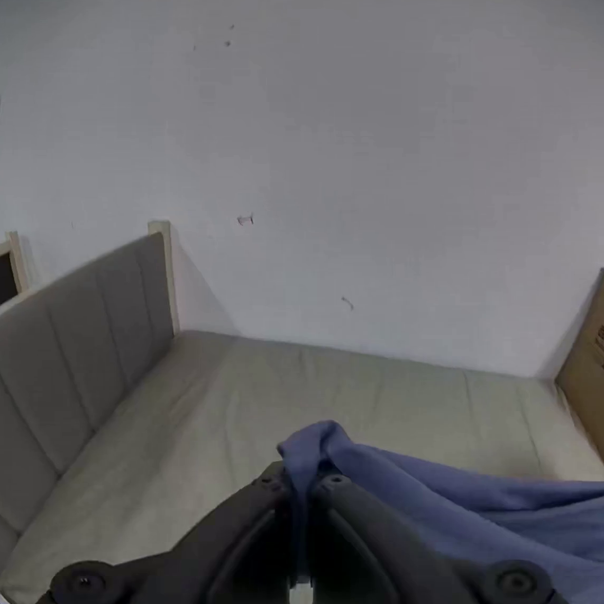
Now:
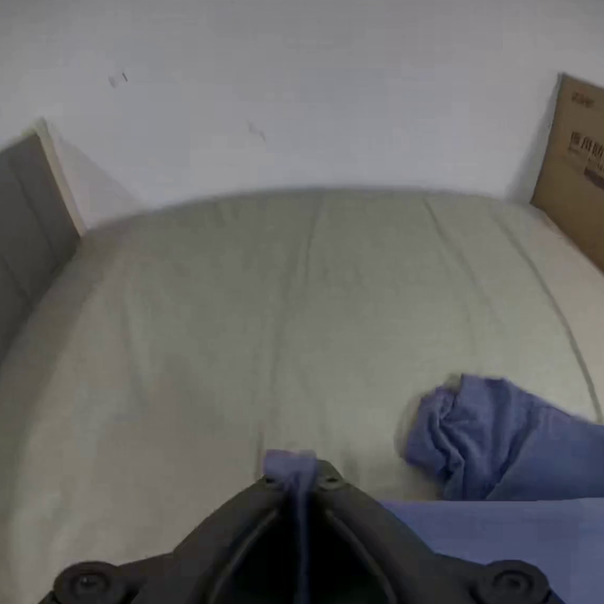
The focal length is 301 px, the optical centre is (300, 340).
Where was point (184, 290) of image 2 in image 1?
[277, 439]
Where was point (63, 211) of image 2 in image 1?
[166, 310]
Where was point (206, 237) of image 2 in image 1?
[293, 389]
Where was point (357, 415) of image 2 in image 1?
hidden
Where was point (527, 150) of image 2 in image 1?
[559, 338]
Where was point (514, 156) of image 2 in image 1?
[547, 343]
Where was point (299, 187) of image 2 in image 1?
[368, 352]
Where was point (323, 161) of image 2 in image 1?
[393, 336]
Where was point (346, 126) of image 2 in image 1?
[418, 312]
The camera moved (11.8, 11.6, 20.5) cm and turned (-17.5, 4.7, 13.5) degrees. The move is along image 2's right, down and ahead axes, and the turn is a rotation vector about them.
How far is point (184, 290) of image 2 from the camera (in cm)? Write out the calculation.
Same point in image 1: (277, 439)
Lens distortion: too large to triangulate
Depth ~ 48.2 cm
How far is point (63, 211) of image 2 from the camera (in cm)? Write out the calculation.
Same point in image 1: (166, 310)
Lens distortion: too large to triangulate
Depth ~ 63.7 cm
